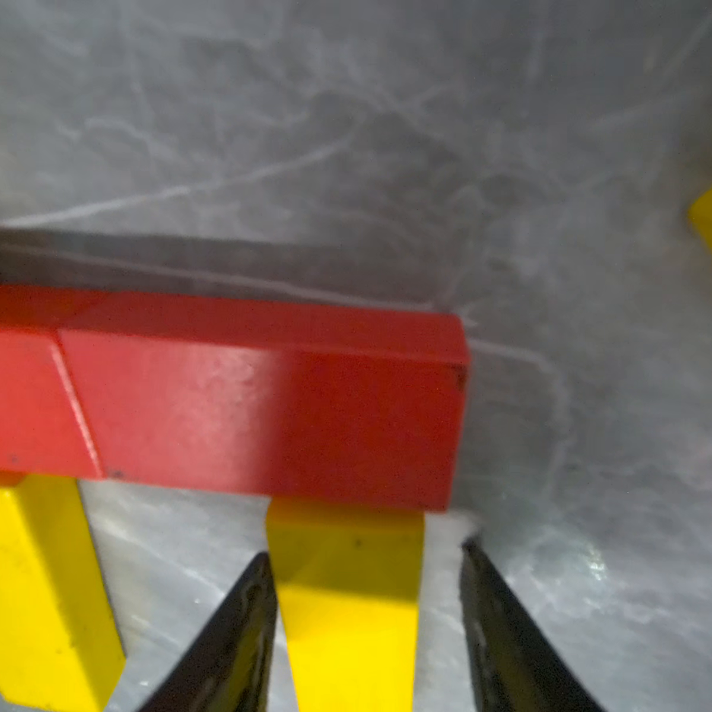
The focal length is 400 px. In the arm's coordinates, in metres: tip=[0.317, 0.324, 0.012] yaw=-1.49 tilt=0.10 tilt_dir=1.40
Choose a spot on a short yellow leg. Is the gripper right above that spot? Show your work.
Short yellow leg: at (349, 592)
Where the gripper would land: (353, 577)
Error right in the image ≈ 0.000 m
Error up in the image ≈ 0.010 m, after correcting for the viewing angle (in raw pixels, the point is below the landing spot)
Image right, in the arm's axes = (cos(yaw), sin(yaw)) = (cos(-1.49), sin(-1.49)) = (0.081, -0.997)
Image up, in the arm's axes = (-sin(yaw), cos(yaw)) = (0.997, 0.081)
Move = error right · image right + error up · image up = 0.000 · (0.081, -0.997) + 0.010 · (0.997, 0.081) = (0.010, 0.001) m
New position = tip + move = (0.317, 0.324) + (0.010, 0.001) = (0.327, 0.325) m
Distance to move = √(0.010² + 0.001²) = 0.010 m
Lined up (within 0.02 m)? 0.010 < 0.02, so yes
